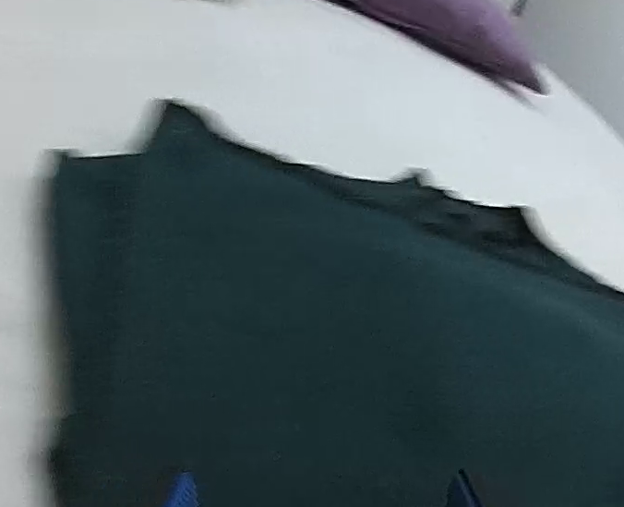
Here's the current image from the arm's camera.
Q1. Along the viewing direction, how far away is the spot at pixel (178, 243)? Tell me briefly.
A1. The spot at pixel (178, 243) sits about 222 mm away.

Q2. Along the viewing direction, how far away is the spot at pixel (486, 401)? Tell me briefly.
A2. The spot at pixel (486, 401) sits about 227 mm away.

Q3. Along the viewing direction, how far away is the spot at pixel (570, 415)? Tell me briefly.
A3. The spot at pixel (570, 415) sits about 246 mm away.

Q4. Along the viewing direction, how far away is the spot at pixel (52, 265)? Tell me briefly.
A4. The spot at pixel (52, 265) sits about 186 mm away.

Q5. Along the viewing direction, how far away is the spot at pixel (374, 28)? Tell me briefly.
A5. The spot at pixel (374, 28) sits about 746 mm away.

Q6. Along the viewing direction, how far away is the spot at pixel (176, 269)? Tell me briefly.
A6. The spot at pixel (176, 269) sits about 210 mm away.

Q7. How far does the spot at pixel (111, 439) lie from the point of view of this shot? Tell me briefly.
A7. 148 mm from the camera.

Q8. Measure how far the spot at pixel (52, 265) and the spot at pixel (111, 439) are from each other. Tell me briefly.
A8. 71 mm

